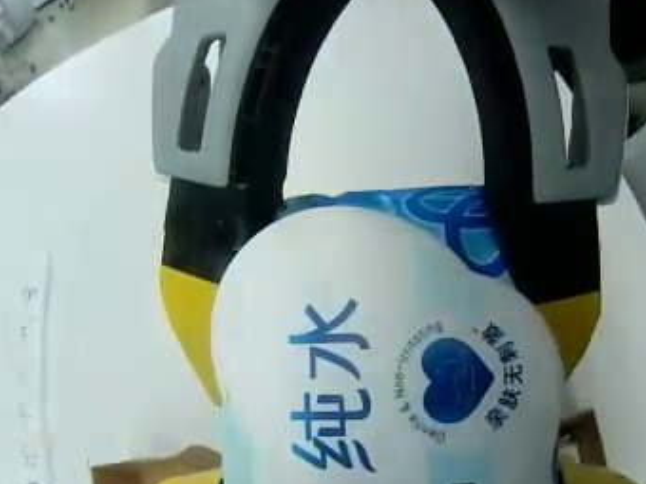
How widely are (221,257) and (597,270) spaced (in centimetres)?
8.5

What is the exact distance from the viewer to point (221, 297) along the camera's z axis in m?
0.09

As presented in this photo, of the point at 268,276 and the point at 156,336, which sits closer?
the point at 268,276

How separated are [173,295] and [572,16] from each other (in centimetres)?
11.1

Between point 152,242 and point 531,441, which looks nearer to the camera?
point 531,441

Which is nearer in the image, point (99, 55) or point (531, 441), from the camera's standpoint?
point (531, 441)

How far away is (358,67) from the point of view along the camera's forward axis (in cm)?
38.9

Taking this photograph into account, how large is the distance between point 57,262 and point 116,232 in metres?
0.09

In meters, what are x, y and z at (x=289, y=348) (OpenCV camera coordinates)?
(-0.007, 0.021, 0.077)

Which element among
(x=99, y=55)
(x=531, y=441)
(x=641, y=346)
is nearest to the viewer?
(x=531, y=441)

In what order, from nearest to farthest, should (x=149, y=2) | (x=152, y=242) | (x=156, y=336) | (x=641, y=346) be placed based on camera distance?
(x=641, y=346) → (x=156, y=336) → (x=152, y=242) → (x=149, y=2)

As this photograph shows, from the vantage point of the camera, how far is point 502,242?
79 mm

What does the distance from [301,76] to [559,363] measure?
0.09 metres

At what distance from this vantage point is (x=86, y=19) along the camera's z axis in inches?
100.00

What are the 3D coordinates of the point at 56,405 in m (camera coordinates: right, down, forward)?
(-0.251, 0.135, 0.286)

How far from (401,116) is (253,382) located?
1.037ft

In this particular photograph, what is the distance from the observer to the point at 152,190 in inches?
14.35

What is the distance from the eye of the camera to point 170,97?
0.09 m

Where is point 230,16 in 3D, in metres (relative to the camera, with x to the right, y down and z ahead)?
(-0.022, -0.050, 0.078)

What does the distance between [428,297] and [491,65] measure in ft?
0.17

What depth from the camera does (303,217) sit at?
0.281 feet

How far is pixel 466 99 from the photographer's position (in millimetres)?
346

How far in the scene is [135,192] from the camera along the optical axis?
1.211ft
